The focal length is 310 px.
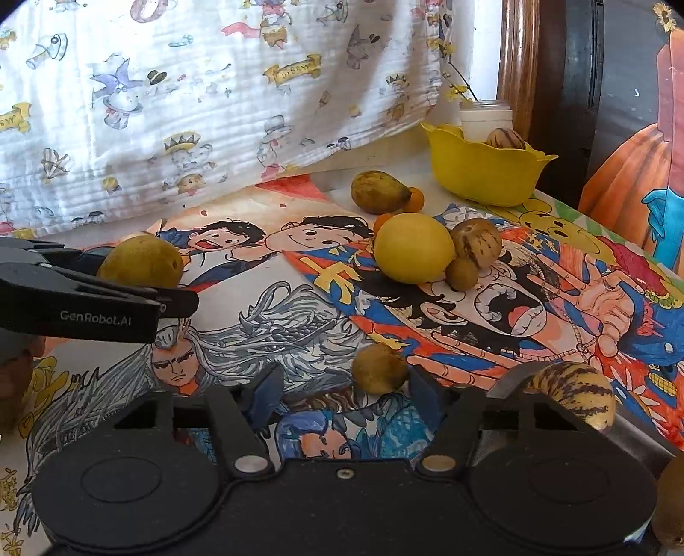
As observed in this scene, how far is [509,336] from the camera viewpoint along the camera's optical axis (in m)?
0.207

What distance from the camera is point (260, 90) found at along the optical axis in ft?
0.875

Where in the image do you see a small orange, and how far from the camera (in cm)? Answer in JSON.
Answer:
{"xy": [414, 200], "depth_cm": 36.2}

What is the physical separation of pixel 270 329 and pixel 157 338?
77mm

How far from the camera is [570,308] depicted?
23.6 centimetres

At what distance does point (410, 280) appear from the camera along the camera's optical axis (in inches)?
9.46

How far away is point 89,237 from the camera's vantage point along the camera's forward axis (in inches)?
10.03

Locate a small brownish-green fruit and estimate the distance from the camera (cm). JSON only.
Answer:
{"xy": [378, 369], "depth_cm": 15.1}

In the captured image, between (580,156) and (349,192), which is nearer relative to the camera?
(349,192)

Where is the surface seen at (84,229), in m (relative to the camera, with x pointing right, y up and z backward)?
(-0.271, 0.068, -0.245)

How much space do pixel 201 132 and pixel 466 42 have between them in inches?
20.80

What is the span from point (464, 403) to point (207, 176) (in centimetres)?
30.7

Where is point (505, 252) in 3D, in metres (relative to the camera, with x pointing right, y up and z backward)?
(0.172, 0.045, -0.312)

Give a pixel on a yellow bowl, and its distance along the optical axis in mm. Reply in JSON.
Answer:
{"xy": [483, 171], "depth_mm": 380}

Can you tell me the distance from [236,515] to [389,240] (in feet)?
0.703

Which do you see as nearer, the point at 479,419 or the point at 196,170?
the point at 479,419

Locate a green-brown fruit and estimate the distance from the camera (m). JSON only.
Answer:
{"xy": [378, 191], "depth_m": 0.345}

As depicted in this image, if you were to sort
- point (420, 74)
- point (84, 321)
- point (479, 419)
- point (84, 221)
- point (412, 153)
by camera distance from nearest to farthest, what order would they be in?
point (479, 419) < point (84, 321) < point (84, 221) < point (420, 74) < point (412, 153)

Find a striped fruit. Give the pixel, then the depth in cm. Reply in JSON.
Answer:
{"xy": [505, 139], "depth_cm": 33.6}

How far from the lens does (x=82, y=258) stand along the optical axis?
0.170 metres

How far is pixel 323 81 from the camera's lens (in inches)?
11.97

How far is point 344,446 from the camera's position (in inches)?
5.27

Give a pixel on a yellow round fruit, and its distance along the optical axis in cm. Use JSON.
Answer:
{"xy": [413, 248], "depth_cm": 22.8}
